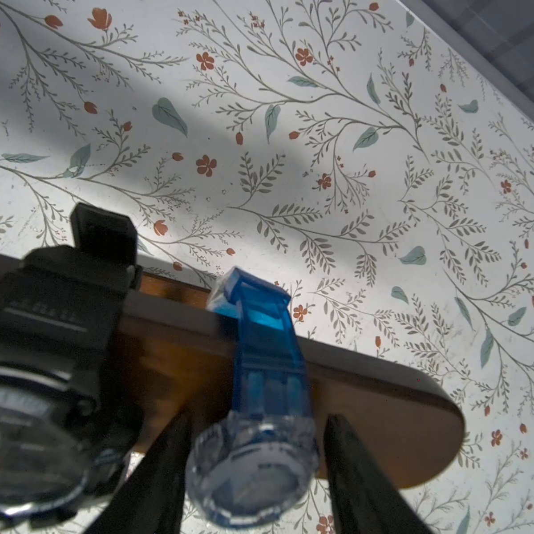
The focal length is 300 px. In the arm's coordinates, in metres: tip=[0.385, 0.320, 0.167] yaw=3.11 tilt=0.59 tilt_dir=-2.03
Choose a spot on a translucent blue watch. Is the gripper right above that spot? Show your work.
Translucent blue watch: at (252, 466)
Where the gripper would land: (262, 432)
Error right in the picture ≈ -0.008 m
Error up in the picture ≈ 0.000 m
Picture right, in the arm's axes = (cos(yaw), sin(yaw)) = (cos(3.11), sin(3.11)) = (-1.000, 0.032)
Picture up, in the arm's axes = (-sin(yaw), cos(yaw)) = (-0.032, -1.000)
Move = error right × picture right + error up × picture up = -0.008 × (-1.000, 0.032) + 0.000 × (-0.032, -1.000) = (0.008, 0.000) m
Target = tip + move = (0.385, 0.320) + (0.008, 0.000) = (0.393, 0.320) m
Length of the move = √(0.008² + 0.000²) = 0.008 m
Lined up (within 0.02 m)? 0.008 < 0.02, so yes
